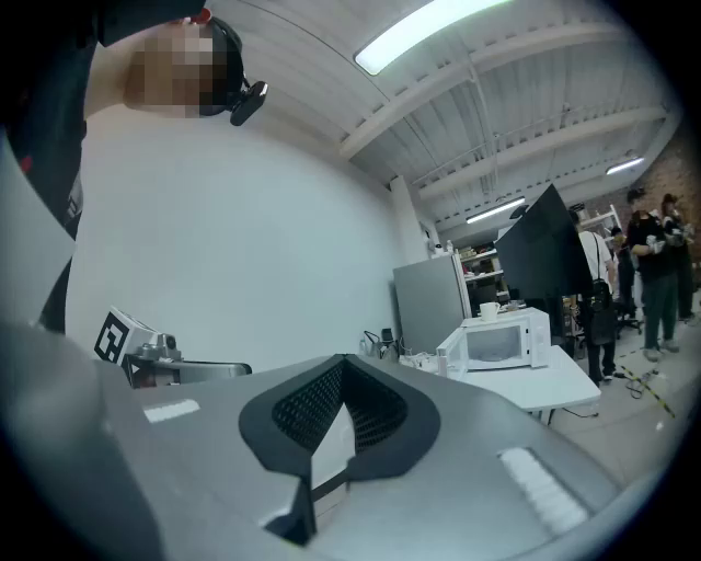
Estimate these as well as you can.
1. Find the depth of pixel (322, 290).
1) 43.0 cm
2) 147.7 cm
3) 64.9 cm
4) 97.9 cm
4
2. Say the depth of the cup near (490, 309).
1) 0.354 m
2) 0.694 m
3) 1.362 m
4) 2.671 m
2
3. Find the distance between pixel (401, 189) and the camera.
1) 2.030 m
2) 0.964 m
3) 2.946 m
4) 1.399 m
1
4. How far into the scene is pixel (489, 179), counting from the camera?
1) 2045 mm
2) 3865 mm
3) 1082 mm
1
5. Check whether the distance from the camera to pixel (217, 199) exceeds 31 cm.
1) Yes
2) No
1
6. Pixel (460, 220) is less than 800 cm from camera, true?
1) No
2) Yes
2
